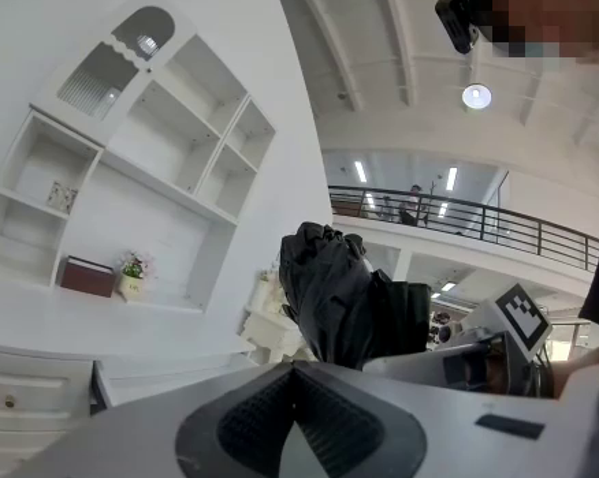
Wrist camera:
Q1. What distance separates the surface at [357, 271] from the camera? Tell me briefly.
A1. The z-distance from the camera to the surface at [357, 271] is 17.0 centimetres.

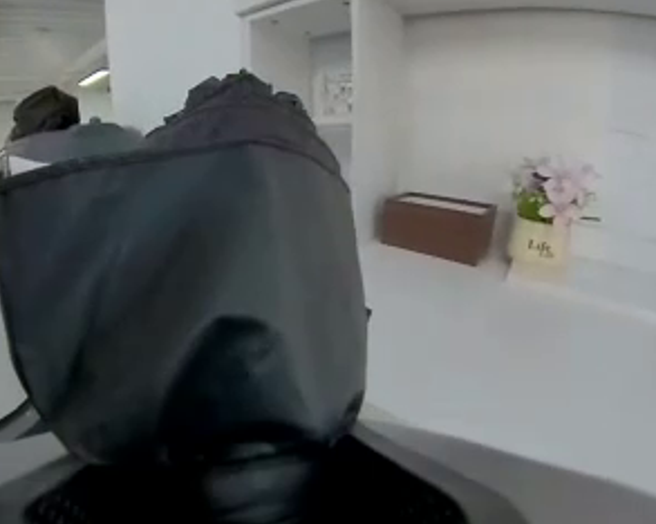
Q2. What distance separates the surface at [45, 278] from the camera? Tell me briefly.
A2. The z-distance from the camera to the surface at [45, 278] is 5.6 centimetres.

